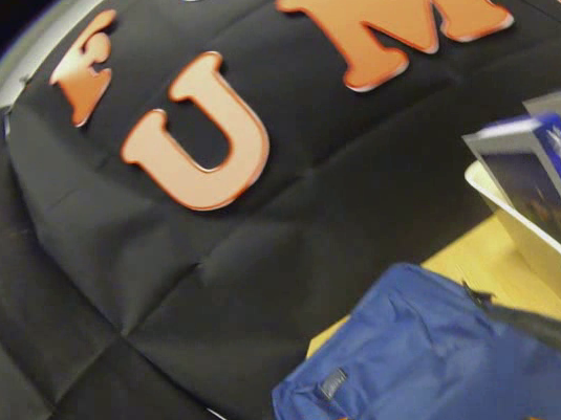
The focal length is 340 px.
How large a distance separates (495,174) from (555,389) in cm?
28.2

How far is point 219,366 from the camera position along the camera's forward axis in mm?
744

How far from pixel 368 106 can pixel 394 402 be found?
54.7 centimetres

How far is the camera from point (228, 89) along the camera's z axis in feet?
2.04

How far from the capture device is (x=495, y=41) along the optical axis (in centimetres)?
46.3

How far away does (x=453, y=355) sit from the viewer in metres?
0.30

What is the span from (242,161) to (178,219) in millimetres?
208

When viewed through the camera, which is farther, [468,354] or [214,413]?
[214,413]

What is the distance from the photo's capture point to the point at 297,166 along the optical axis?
0.65 m

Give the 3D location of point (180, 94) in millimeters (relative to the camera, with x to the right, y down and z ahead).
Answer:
(-229, -266, 641)

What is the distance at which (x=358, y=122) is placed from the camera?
1.971 feet

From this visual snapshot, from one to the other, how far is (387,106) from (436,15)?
0.759 feet

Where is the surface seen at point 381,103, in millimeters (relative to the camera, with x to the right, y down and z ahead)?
(166, -230, 581)

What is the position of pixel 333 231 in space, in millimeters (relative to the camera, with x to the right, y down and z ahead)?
(110, 51, 681)

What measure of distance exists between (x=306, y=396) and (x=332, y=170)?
17.74 inches

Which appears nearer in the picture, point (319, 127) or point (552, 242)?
point (552, 242)

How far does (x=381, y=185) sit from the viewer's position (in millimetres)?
634

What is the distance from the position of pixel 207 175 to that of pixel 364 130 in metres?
0.32

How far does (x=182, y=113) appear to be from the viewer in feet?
2.16

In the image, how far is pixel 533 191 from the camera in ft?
0.85

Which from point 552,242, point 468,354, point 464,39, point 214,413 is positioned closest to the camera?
point 552,242

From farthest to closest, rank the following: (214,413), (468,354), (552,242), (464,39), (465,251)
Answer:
(214,413) > (465,251) > (464,39) > (468,354) > (552,242)

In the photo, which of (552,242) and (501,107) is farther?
(501,107)
